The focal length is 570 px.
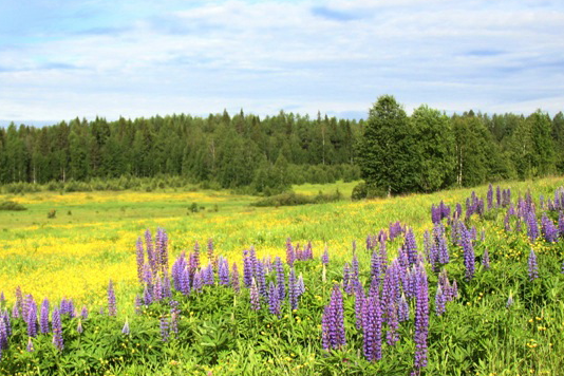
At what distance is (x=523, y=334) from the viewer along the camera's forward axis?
4969 mm

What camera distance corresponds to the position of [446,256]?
695 centimetres

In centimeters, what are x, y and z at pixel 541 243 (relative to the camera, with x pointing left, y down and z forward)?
(-318, 69, 761)

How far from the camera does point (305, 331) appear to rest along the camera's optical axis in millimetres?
5616

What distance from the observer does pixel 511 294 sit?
563cm

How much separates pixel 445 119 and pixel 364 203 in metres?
38.0

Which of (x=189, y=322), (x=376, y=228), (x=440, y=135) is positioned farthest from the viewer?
(x=440, y=135)

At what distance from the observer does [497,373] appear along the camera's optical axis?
4589 mm

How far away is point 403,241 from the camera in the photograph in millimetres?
8229

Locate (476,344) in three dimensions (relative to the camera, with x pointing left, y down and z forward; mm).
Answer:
(-1557, 1279, 4909)

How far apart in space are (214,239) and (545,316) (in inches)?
624

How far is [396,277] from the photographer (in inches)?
222

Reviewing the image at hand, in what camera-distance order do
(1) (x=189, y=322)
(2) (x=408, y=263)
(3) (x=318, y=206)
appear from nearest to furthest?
(1) (x=189, y=322) < (2) (x=408, y=263) < (3) (x=318, y=206)

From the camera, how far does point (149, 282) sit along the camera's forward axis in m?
7.07

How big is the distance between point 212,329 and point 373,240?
470cm

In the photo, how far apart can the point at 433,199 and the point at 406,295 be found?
19242mm

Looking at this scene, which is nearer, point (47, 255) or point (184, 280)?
point (184, 280)

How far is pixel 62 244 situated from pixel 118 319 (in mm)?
21929

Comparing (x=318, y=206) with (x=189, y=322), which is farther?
(x=318, y=206)

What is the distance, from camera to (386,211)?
21381 millimetres

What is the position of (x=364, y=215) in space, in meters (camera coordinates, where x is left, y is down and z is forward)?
(-2.85, 1.00, 20.76)

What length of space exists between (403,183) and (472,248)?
159 feet

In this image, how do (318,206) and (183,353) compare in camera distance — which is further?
(318,206)
